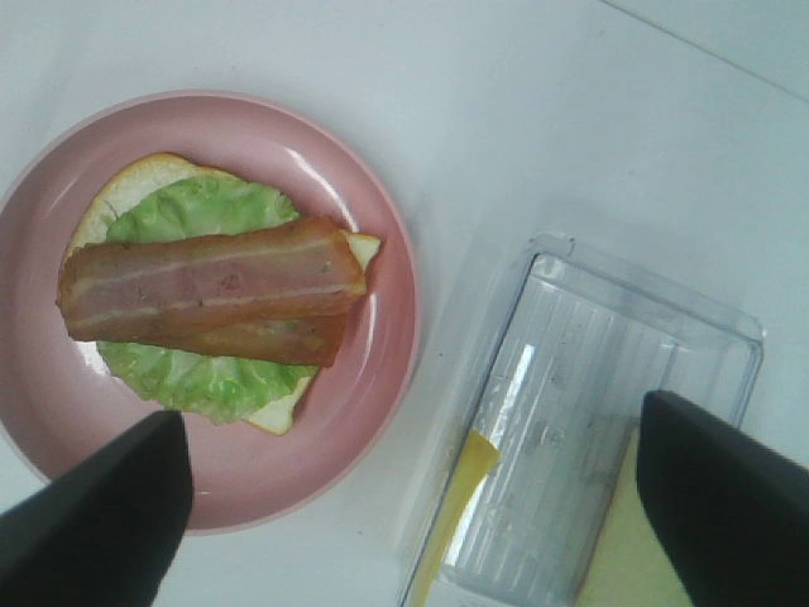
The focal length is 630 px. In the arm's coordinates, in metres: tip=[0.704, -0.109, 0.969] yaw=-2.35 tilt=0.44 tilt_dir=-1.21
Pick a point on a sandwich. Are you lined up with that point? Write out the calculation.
Sandwich: at (209, 290)
Spot straight below the gripper: (321, 359)
Error right in the picture ≈ -0.052 m
Error up in the picture ≈ 0.033 m
Picture right, in the arm's axes = (cos(yaw), sin(yaw)) = (cos(-2.35), sin(-2.35)) = (-0.703, -0.711)
Picture up, in the arm's axes = (-sin(yaw), cos(yaw)) = (0.711, -0.703)
Move = error right × picture right + error up × picture up = -0.052 × (-0.703, -0.711) + 0.033 × (0.711, -0.703) = (0.060, 0.014) m
New position = tip + move = (0.704, -0.109) + (0.060, 0.014) = (0.764, -0.095) m
Distance to move = √(0.060² + 0.014²) = 0.062 m
Lined up (within 0.02 m)? 0.062 ≥ 0.02, so no
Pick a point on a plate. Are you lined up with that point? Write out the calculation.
Plate: at (391, 329)
Spot straight below the gripper: (321, 359)
Error right in the picture ≈ 0.037 m
Error up in the picture ≈ 0.012 m
Picture right, in the arm's axes = (cos(yaw), sin(yaw)) = (cos(-2.35), sin(-2.35)) = (-0.703, -0.711)
Picture up, in the arm's axes = (-sin(yaw), cos(yaw)) = (0.711, -0.703)
Move = error right × picture right + error up × picture up = 0.037 × (-0.703, -0.711) + 0.012 × (0.711, -0.703) = (-0.017, -0.035) m
New position = tip + move = (0.704, -0.109) + (-0.017, -0.035) = (0.687, -0.144) m
Distance to move = √((-0.017)² + (-0.035)²) = 0.039 m
Lined up (within 0.02 m)? 0.039 ≥ 0.02, so no
